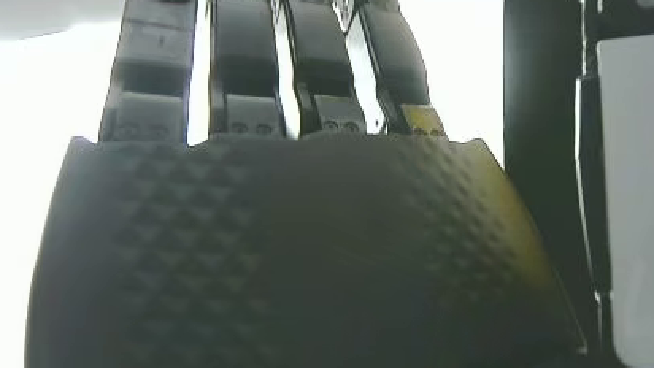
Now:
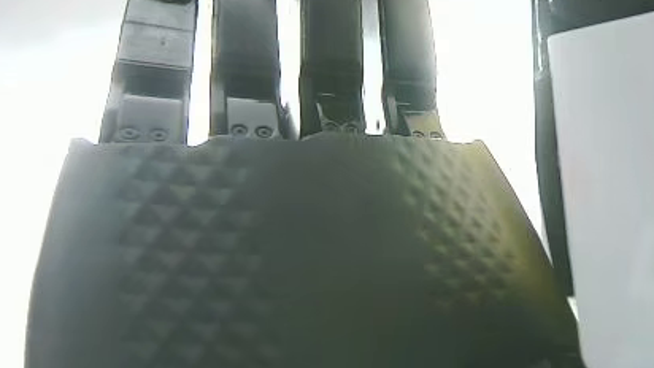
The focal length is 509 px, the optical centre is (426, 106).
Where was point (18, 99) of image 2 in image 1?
[17, 63]
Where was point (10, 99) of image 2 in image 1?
[10, 62]
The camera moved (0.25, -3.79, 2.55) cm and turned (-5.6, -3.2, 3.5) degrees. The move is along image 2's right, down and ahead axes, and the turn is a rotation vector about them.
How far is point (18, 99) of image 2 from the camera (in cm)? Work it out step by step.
Match in image 1: (17, 63)
Lens distortion: too large to triangulate
Depth by eye ≈ 29.2 cm
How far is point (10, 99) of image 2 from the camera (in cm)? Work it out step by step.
Match in image 1: (10, 62)
Lens distortion: too large to triangulate
Depth by eye ≈ 29.0 cm
